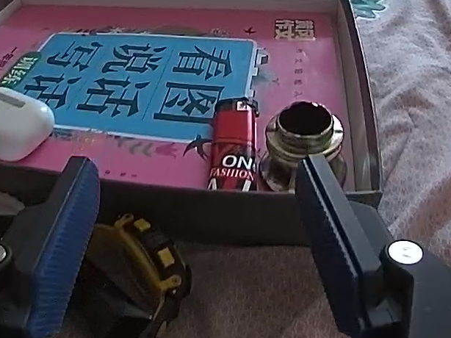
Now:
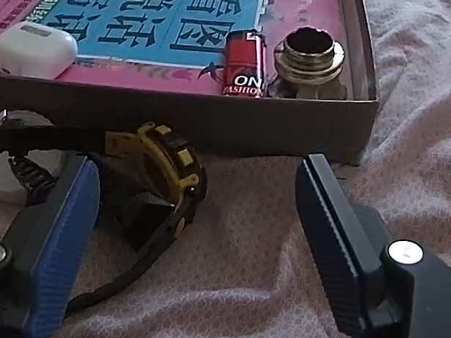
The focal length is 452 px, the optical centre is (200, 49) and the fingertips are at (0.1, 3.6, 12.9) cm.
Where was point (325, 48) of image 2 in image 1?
[322, 127]
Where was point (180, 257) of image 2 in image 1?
out of view
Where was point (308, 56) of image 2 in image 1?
[303, 138]
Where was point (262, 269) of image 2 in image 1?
out of view
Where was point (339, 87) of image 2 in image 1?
[338, 165]
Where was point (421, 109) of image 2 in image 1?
[429, 189]
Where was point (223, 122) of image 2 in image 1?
[209, 214]
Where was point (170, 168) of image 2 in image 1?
[149, 269]
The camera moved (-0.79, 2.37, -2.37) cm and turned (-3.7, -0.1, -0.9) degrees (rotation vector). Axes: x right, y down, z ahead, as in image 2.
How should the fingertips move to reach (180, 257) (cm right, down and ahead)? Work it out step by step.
Same point in image 1: out of view, so can't triangulate
Depth ≈ 17.9 cm
Right of the camera ≈ -0.9 cm
Down from the camera ≈ 8.9 cm
Offset = (right, down, depth) − fingertips = (-0.9, 8.9, 17.9) − (0.1, 3.6, 12.9) = (-1.0, 5.3, 5.0) cm
Between the fingers? no
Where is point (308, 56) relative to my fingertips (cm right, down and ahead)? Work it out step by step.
Same point in image 1: (303, 138)
Lens distortion: small
Corrected for the turn = (303, 138) rotated by (3.7, 0.1, 0.9) degrees = (302, 110)
Disparity in y = 110 − 56 = 54 px
Pixels from centre = 110 − 49 = 61 px
Depth = (focal length × move down − pixels from centre × move ahead) ÷ disparity = (452 × 2.37 − 61 × (-2.37)) ÷ 54 = (1071.24 − (-144.57)) ÷ 54 = 1215.81 ÷ 54 = 22.5 cm
Right of the camera = (x − centre x) × depth ÷ focal length = (308 − 200) × 22.5 ÷ 452 = 5.4 cm
Down from the camera = (y − centre y) × depth ÷ focal length = (56 − 49) × 22.5 ÷ 452 = 0.3 cm
Offset = (right, down, depth) − fingertips = (5.4, 0.3, 22.5) − (0.1, 3.6, 12.9) = (5.3, -3.3, 9.6) cm
Between the fingers? no
